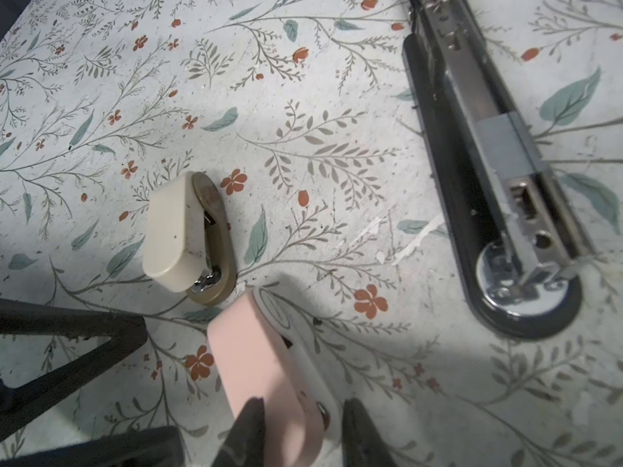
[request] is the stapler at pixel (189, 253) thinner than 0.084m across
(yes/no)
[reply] yes
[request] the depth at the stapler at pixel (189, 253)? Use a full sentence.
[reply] The stapler at pixel (189, 253) has a depth from the camera of 13.4cm.
